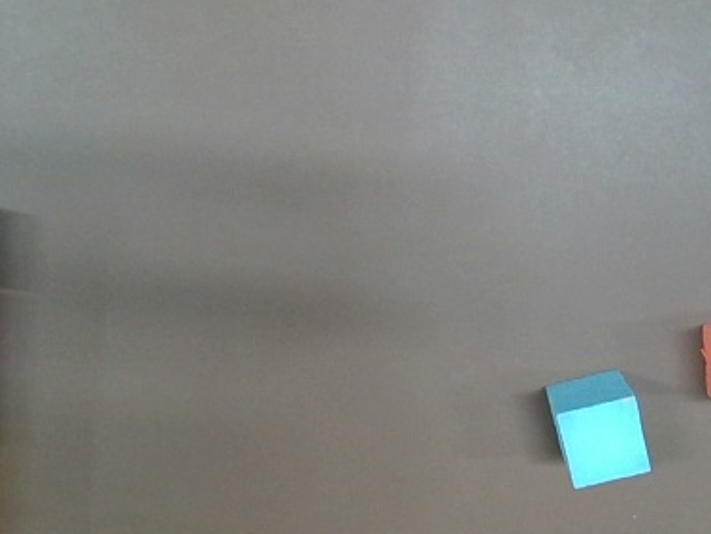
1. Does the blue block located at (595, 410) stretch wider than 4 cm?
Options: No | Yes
Yes
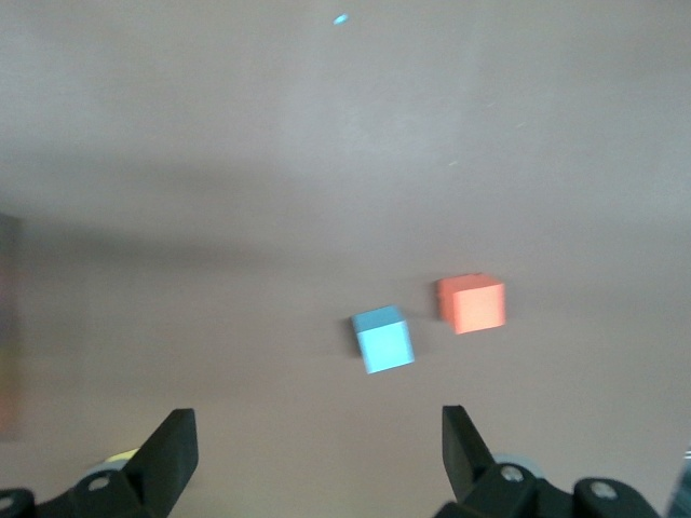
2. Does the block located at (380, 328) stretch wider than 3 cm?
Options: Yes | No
Yes
